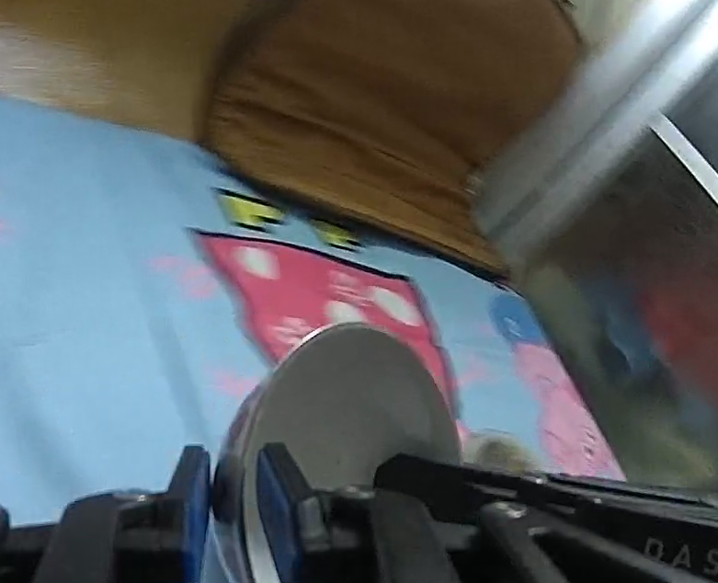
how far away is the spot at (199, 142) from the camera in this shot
About 52.8cm.
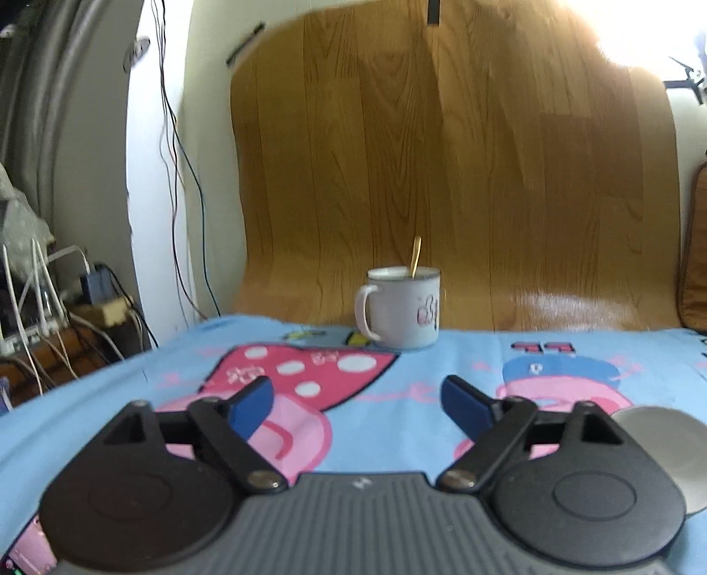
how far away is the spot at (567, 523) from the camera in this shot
About 3.8cm.
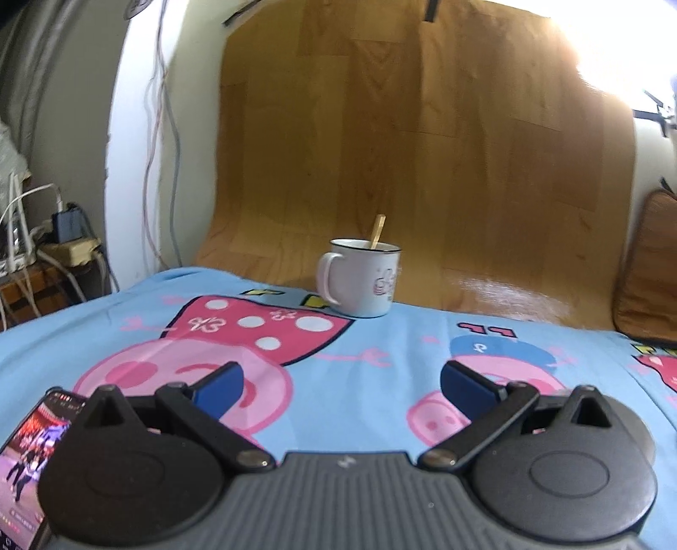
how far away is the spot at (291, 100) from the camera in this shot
About 45.2cm.
